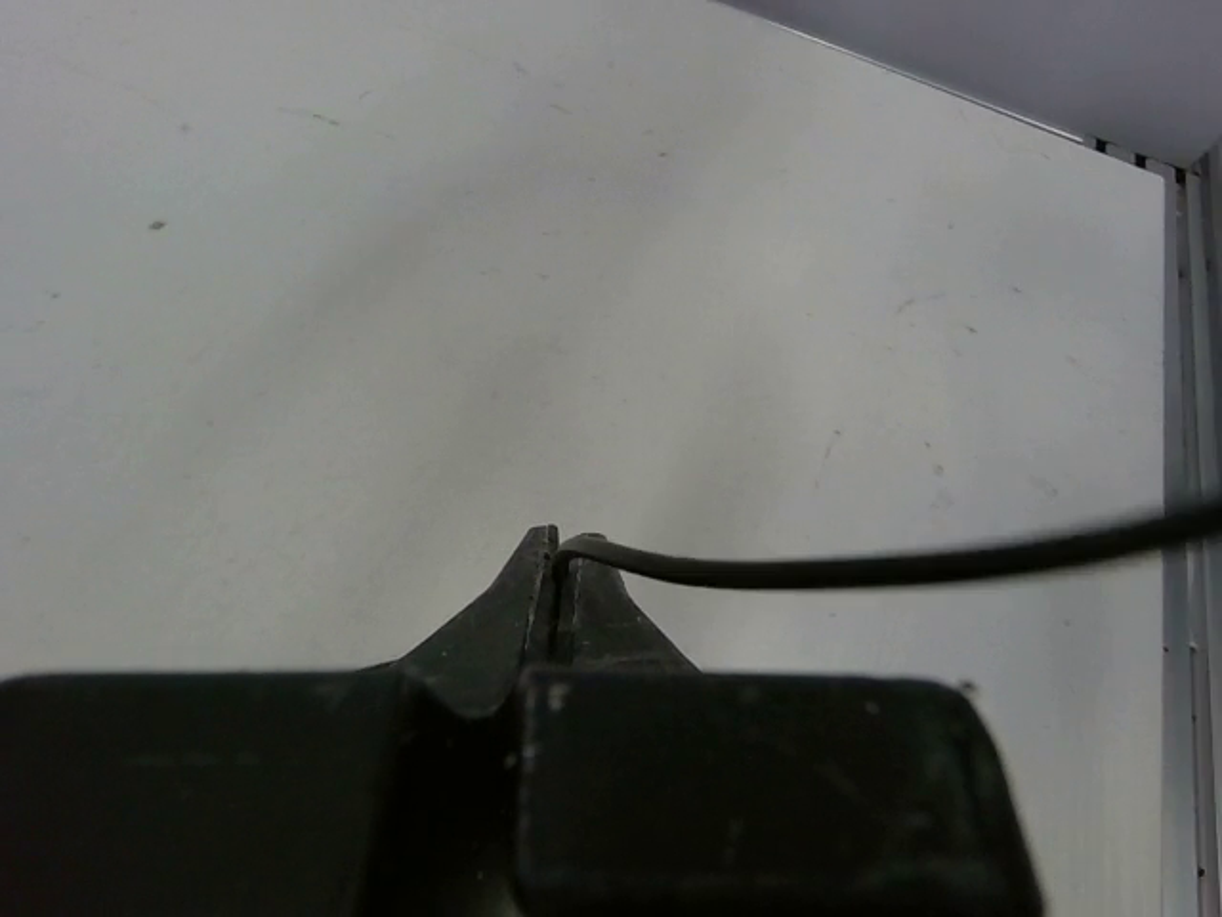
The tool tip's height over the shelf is 128 mm.
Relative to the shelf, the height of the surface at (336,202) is 0 mm.
